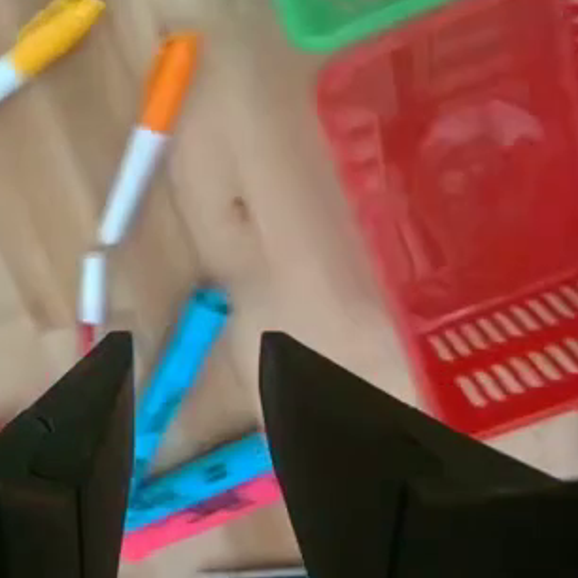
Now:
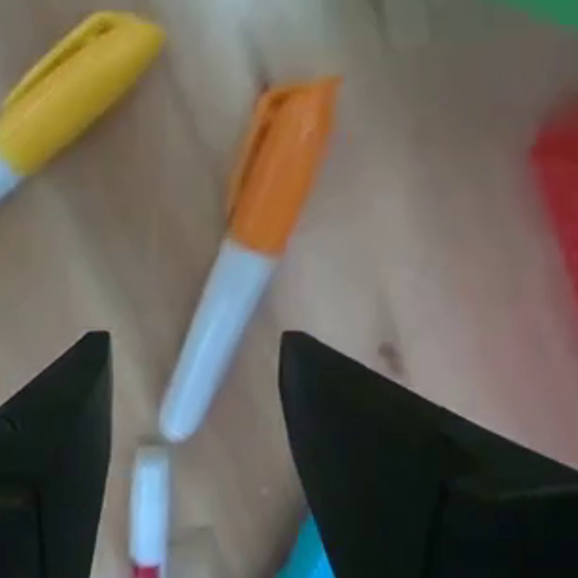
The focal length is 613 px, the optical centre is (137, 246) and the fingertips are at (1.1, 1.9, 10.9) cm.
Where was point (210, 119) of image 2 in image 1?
[132, 55]
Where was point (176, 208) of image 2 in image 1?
[112, 104]
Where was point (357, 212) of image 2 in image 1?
[218, 113]
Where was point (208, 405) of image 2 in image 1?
[130, 223]
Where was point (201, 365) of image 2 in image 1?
[124, 198]
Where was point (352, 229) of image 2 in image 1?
[215, 123]
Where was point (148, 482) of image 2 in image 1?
[91, 273]
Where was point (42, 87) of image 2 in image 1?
[37, 30]
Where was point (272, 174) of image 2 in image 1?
[164, 88]
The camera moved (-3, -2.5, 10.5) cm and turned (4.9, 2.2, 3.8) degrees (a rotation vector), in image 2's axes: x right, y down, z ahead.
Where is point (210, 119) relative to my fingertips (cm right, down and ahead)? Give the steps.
Same point in image 1: (132, 55)
Lens distortion: small
Without the rotation = (132, 55) rotated by (-4.9, -2.2, -3.8) degrees = (98, 112)
Parallax in x = 98 − 210 = -112 px
Pixels from centre = 98 − 137 = -39 px
Depth = (focal length × move right − pixels from centre × move ahead) ÷ parallax = (613 × (-3) − (-39) × 10.5) ÷ (-112) = (-1839 − (-409.5)) ÷ (-112) = -1429.5 ÷ (-112) = 12.8 cm
Right of the camera = (x − centre x) × depth ÷ focal length = (210 − 137) × 12.8 ÷ 613 = 1.5 cm
Down from the camera = (y − centre y) × depth ÷ focal length = (119 − 246) × 12.8 ÷ 613 = -2.7 cm
Offset = (right, down, depth) − fingertips = (1.5, -2.7, 12.8) − (1.1, 1.9, 10.9) = (0.4, -4.6, 1.9) cm
If I closed now, would that point be between the fingertips? no
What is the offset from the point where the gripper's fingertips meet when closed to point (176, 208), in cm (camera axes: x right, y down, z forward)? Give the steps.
Same point in image 1: (112, 104)
Lens distortion: small
Without the rotation = (112, 104) rotated by (-4.9, -2.2, -3.8) degrees = (81, 161)
Parallax in x = 81 − 176 = -95 px
Pixels from centre = 81 − 137 = -56 px
Depth = (focal length × move right − pixels from centre × move ahead) ÷ parallax = (613 × (-3) − (-56) × 10.5) ÷ (-95) = (-1839 − (-588)) ÷ (-95) = -1251 ÷ (-95) = 13.2 cm
Right of the camera = (x − centre x) × depth ÷ focal length = (176 − 137) × 13.2 ÷ 613 = 0.8 cm
Down from the camera = (y − centre y) × depth ÷ focal length = (208 − 246) × 13.2 ÷ 613 = -0.8 cm
Offset = (right, down, depth) − fingertips = (0.8, -0.8, 13.2) − (1.1, 1.9, 10.9) = (-0.3, -2.7, 2.3) cm
If I closed now, would that point be between the fingertips? no
